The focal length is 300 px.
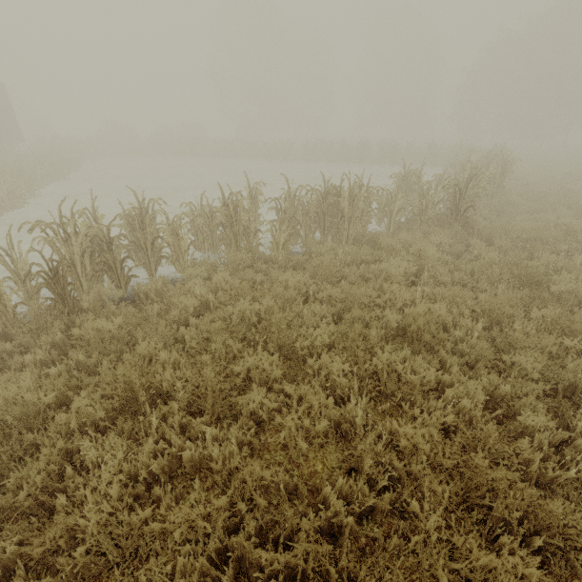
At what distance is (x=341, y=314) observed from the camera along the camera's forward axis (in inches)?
210

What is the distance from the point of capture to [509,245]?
24.5 feet

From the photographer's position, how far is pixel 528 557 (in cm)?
231

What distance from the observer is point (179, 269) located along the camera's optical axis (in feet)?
21.5

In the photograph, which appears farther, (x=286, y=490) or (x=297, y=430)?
(x=297, y=430)

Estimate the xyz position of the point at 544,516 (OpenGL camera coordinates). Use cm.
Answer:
(203, -181, -251)

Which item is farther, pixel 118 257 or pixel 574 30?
pixel 574 30

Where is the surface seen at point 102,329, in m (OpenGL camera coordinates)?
(-2.68, -0.54, -4.30)

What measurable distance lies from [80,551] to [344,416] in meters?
2.49

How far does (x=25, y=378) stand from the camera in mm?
3445

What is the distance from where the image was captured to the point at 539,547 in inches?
103

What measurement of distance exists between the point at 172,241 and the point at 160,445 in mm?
4279

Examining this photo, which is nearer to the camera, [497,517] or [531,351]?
[497,517]

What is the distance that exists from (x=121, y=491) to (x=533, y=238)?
10.7m

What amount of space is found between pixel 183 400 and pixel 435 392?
2.99 metres

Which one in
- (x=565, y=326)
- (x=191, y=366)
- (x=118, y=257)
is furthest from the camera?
(x=118, y=257)

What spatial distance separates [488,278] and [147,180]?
69.9 ft

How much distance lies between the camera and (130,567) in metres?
2.46

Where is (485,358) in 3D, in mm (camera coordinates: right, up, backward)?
(2725, -946, -4337)

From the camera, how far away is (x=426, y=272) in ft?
20.6

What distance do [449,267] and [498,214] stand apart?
561cm

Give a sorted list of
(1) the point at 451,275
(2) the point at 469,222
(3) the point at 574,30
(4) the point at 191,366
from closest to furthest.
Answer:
(4) the point at 191,366 → (1) the point at 451,275 → (2) the point at 469,222 → (3) the point at 574,30
